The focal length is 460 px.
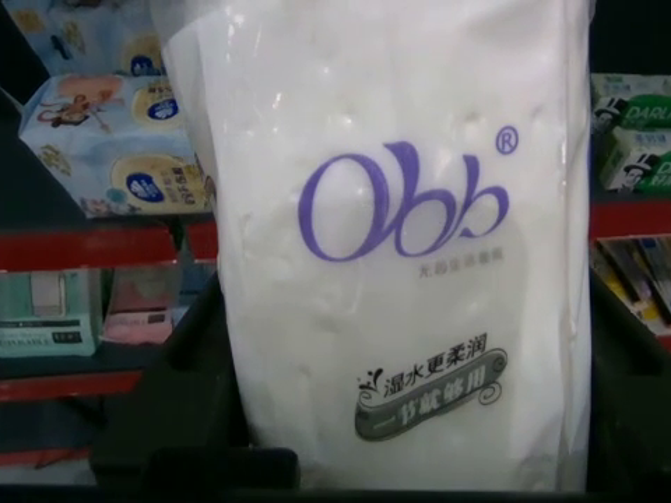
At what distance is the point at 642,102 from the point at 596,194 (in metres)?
0.108

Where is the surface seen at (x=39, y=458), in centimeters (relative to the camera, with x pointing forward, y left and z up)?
(106.7, 67.8, -47.7)

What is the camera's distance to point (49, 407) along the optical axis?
1095mm

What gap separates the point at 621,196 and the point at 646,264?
1.654 feet

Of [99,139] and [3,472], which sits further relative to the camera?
[3,472]

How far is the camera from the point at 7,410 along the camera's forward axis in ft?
3.591

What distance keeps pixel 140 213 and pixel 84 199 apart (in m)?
0.042

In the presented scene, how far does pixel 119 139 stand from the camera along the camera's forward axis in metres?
0.331

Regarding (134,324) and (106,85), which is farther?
(134,324)

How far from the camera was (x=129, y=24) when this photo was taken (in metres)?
0.422

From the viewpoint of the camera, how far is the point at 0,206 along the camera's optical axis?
16.87 inches

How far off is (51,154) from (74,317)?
50.0cm

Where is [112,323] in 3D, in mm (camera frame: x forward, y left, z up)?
(770, 371, -121)

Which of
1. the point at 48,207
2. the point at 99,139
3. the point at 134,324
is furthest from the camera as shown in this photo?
the point at 134,324

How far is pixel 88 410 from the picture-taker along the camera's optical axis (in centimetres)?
109.0

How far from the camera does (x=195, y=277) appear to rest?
0.796 meters

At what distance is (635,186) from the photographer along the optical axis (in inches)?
16.22

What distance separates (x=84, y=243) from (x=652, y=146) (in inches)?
19.94

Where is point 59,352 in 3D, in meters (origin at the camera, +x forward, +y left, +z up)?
(0.761, 0.452, -0.166)

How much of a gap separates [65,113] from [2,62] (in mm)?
224

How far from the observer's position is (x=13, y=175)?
1.468 feet

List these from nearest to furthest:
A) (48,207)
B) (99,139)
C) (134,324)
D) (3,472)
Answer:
(99,139) < (48,207) < (134,324) < (3,472)

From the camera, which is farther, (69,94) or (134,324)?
(134,324)
